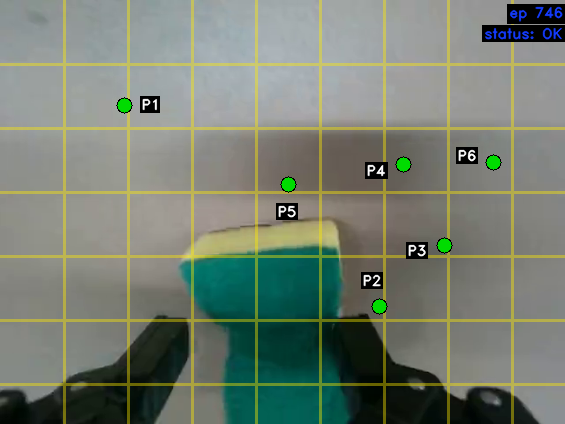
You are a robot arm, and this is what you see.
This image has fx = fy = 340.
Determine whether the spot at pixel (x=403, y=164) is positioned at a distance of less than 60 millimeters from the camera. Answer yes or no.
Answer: no
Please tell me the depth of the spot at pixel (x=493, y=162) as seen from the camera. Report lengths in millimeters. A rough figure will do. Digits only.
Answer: 148
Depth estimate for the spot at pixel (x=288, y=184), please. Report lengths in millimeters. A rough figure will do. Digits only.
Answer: 161
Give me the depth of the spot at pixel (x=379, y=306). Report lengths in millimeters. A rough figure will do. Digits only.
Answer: 175
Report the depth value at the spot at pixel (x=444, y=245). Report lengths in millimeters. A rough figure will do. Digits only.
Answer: 161
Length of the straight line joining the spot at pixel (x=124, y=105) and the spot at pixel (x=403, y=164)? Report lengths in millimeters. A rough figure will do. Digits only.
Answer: 132
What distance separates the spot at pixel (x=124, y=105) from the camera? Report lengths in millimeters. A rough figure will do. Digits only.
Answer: 159
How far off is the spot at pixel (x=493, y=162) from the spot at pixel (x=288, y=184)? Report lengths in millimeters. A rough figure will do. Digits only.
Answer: 91
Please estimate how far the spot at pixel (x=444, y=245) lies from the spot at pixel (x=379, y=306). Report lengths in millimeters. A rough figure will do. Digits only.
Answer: 45
